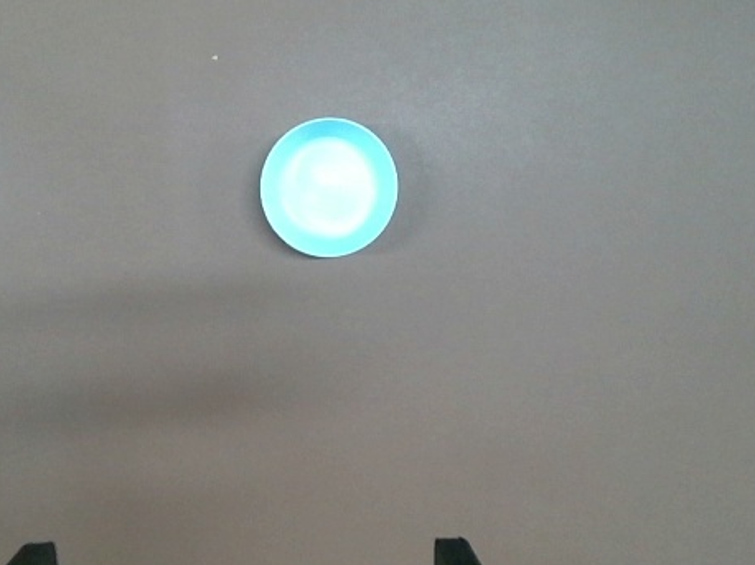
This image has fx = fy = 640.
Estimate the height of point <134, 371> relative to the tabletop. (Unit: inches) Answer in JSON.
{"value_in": 0.0}
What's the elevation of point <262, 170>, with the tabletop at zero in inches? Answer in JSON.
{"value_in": 1.0}
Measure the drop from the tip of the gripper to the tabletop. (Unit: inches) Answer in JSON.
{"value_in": 18.2}
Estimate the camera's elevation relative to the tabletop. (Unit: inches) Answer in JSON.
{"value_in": 24.0}
